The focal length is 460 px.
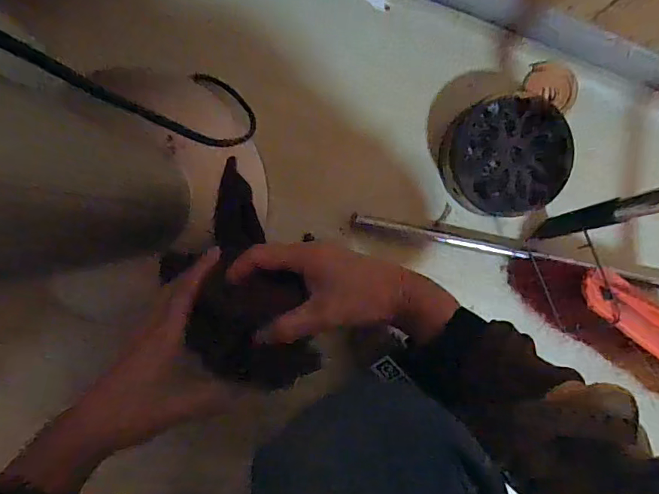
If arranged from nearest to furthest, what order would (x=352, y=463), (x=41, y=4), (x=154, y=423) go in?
(x=352, y=463), (x=154, y=423), (x=41, y=4)

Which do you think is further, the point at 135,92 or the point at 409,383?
the point at 135,92

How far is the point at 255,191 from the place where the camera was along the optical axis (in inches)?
22.05

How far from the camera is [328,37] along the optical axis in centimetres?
59.4

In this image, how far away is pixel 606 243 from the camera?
1.952 ft

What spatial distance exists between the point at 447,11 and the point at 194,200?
0.380 meters

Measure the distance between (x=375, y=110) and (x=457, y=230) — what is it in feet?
0.615

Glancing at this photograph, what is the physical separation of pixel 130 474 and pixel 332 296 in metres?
0.181

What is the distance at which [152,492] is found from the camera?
307mm

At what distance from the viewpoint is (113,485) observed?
0.307 meters

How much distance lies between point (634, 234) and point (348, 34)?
1.465 ft

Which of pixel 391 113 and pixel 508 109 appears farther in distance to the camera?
pixel 391 113

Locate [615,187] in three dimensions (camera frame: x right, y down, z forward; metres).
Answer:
(0.376, -0.078, 0.602)

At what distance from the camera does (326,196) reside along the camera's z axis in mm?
617

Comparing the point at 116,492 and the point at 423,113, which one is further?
the point at 423,113

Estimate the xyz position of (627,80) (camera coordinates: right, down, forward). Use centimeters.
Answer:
(36.9, -20.6, 56.7)

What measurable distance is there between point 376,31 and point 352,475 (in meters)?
0.507

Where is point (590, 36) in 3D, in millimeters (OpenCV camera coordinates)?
(303, -245, 533)

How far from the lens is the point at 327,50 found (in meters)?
0.597

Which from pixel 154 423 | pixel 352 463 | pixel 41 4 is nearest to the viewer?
pixel 352 463

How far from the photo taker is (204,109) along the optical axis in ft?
1.791

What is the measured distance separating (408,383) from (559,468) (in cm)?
10.0

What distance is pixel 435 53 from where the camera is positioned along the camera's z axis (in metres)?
0.570
